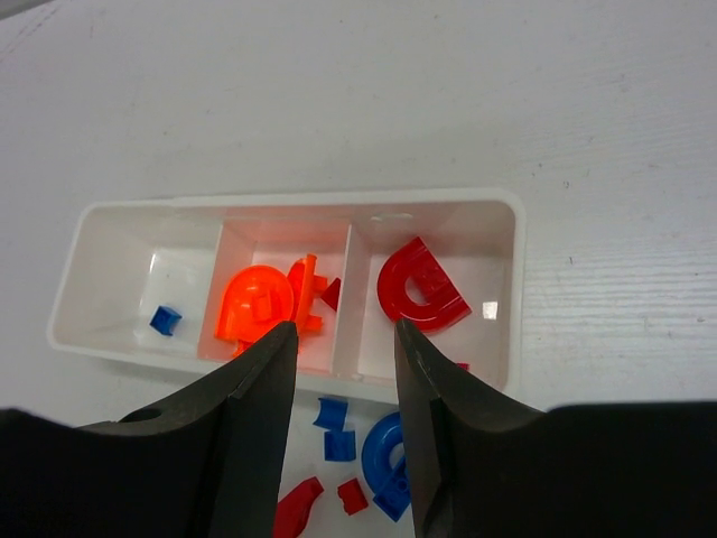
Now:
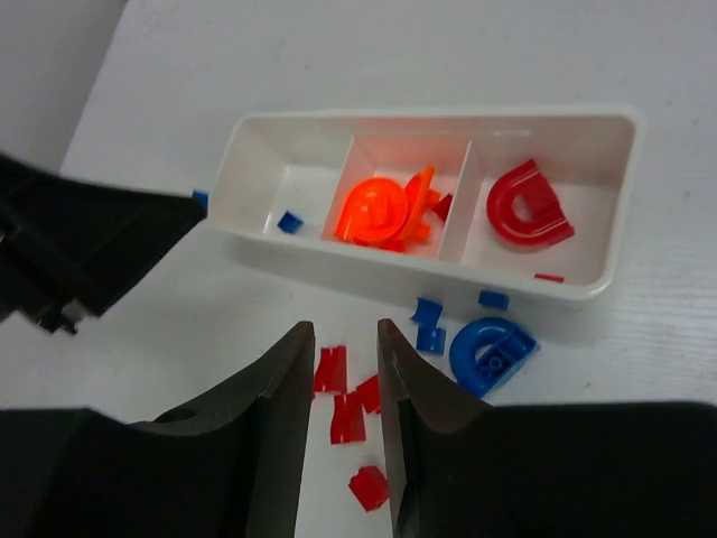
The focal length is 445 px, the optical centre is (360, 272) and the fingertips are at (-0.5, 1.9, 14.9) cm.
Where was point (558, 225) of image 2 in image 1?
[454, 305]
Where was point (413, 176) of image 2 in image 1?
[295, 262]
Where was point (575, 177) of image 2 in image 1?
[463, 250]
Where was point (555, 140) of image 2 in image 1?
[437, 220]
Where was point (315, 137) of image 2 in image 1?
[180, 221]
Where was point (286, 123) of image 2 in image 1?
[142, 210]
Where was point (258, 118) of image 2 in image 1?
[107, 207]
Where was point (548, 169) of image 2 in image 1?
[435, 245]
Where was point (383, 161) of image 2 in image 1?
[261, 242]
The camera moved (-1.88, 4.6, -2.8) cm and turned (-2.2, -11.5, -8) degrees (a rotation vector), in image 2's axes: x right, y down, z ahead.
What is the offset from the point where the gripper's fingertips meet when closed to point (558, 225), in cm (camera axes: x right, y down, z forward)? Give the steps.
Same point in image 1: (454, 305)
Lens distortion: small
Corrected for the turn = (454, 305) rotated by (2.2, 11.5, 8) degrees = (547, 309)
Disparity in y = 309 - 225 = 84 px
Pixels from centre = 309 - 272 = 37 px
Depth = (focal length · move down - pixels from centre · move ahead) / disparity = (445 · 4.6 - 37 · (-2.8)) / 84 = (2047 - (-103.6)) / 84 = 2150.6 / 84 = 25.6 cm
Right of the camera = (x - centre x) · depth / focal length = (558 - 360) · 25.6 / 445 = 11.4 cm
Down from the camera = (y - centre y) · depth / focal length = (225 - 272) · 25.6 / 445 = -2.7 cm
From the fingertips = (right, down, depth) - fingertips = (11.4, -2.7, 25.6) - (-0.5, 1.9, 14.9) = (11.9, -4.6, 10.7) cm
Between the fingers? no
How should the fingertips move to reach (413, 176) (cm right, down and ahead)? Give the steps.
Same point in image 1: (295, 262)
Lens distortion: small
Corrected for the turn = (295, 262) rotated by (2.2, 11.5, 8) degrees = (388, 242)
Disparity in y = 242 - 176 = 66 px
Pixels from centre = 242 - 272 = -30 px
Depth = (focal length · move down - pixels from centre · move ahead) / disparity = (445 · 4.6 - (-30) · (-2.8)) / 66 = (2047 - 84) / 66 = 1963 / 66 = 29.7 cm
Right of the camera = (x - centre x) · depth / focal length = (413 - 360) · 29.7 / 445 = 3.5 cm
Down from the camera = (y - centre y) · depth / focal length = (176 - 272) · 29.7 / 445 = -6.4 cm
From the fingertips = (right, down, depth) - fingertips = (3.5, -6.4, 29.7) - (-0.5, 1.9, 14.9) = (4.0, -8.3, 14.8) cm
Between the fingers? no
